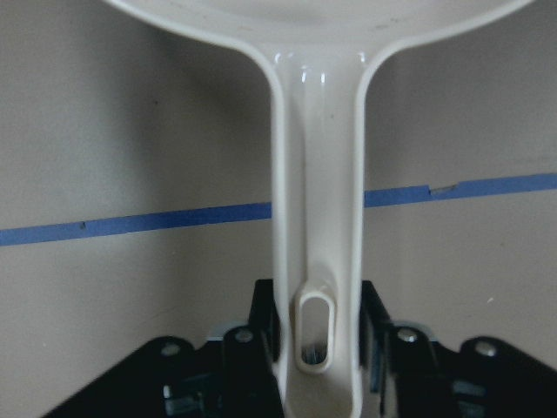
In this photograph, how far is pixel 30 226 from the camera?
8.85 inches

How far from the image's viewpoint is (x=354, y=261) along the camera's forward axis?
138mm

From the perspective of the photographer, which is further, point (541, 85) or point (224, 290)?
point (224, 290)

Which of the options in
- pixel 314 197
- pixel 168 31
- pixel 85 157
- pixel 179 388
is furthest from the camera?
pixel 85 157

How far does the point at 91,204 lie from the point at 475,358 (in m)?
0.198

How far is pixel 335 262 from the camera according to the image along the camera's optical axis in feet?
0.473

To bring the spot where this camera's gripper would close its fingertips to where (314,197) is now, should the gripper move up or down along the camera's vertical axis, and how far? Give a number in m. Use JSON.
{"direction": "up", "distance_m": 0.042}

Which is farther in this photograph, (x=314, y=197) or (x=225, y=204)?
(x=225, y=204)

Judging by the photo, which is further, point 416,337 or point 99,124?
point 99,124

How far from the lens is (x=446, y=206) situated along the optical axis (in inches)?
9.06

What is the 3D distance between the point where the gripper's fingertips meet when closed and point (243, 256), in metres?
0.086

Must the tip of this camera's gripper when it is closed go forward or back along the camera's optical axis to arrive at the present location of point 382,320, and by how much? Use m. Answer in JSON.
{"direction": "back", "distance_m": 0.036}

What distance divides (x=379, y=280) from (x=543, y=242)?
99mm

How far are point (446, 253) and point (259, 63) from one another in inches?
6.62

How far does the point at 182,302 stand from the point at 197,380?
15.1 cm

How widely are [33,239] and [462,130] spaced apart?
24.2cm

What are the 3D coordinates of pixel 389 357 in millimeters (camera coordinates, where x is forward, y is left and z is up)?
(104, -26, -38)

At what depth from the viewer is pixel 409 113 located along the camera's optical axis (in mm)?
209

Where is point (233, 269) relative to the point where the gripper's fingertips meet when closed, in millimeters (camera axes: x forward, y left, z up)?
(81, 42, 2)

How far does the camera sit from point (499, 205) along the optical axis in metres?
0.231

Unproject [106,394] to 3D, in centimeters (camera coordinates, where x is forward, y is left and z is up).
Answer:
(8.7, 3.9, -4.0)

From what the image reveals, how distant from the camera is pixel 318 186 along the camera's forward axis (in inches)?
5.61

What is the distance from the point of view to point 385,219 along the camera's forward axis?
23.1cm

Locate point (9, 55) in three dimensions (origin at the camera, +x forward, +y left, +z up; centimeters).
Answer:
(19.2, 13.1, 7.2)

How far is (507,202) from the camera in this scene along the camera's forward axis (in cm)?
23.0

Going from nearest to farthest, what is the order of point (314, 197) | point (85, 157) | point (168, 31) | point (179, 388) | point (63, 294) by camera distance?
point (179, 388)
point (314, 197)
point (168, 31)
point (85, 157)
point (63, 294)

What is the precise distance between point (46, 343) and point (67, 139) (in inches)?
5.30
